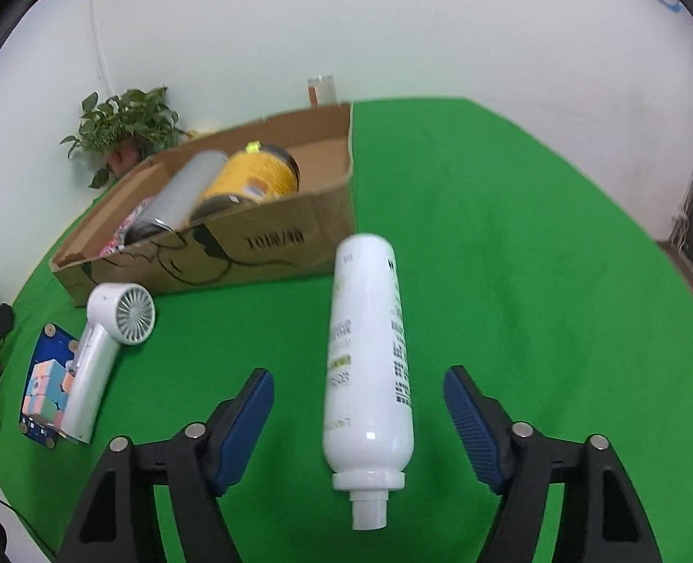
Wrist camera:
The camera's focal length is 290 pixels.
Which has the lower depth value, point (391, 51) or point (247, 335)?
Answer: In the depth comparison of point (391, 51) and point (247, 335), the closer one is point (247, 335).
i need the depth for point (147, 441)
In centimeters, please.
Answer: The distance from the camera to point (147, 441) comes out to 15.2 cm.
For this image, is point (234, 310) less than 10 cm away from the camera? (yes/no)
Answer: No
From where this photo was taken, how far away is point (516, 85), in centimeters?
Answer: The estimated depth of point (516, 85) from the camera is 66.0 cm.
